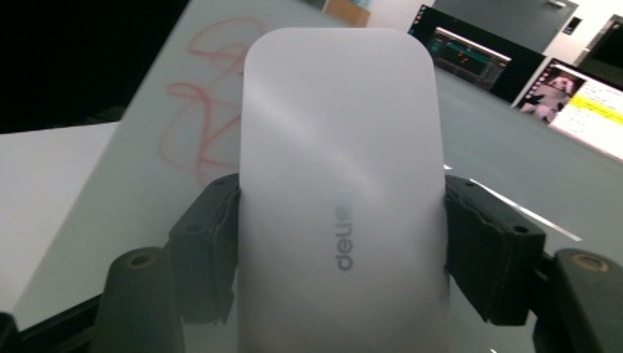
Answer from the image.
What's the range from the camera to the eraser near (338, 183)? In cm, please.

Approximately 8.9 cm.

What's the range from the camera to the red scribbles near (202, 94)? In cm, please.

Approximately 15.8 cm.

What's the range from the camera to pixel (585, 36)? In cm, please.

Approximately 339.1 cm.

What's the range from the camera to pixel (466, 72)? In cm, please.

Approximately 151.5 cm.

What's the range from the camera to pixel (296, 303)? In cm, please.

Approximately 8.5 cm.

